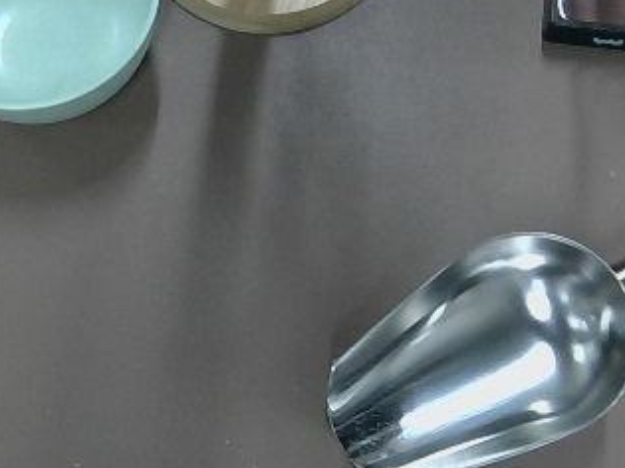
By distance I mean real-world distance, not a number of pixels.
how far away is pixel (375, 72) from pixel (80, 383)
23.1 cm
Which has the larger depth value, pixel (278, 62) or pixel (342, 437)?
pixel (278, 62)
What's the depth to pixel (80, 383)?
45.2 cm
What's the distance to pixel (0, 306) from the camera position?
46.3 cm
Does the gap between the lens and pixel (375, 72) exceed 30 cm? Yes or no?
yes
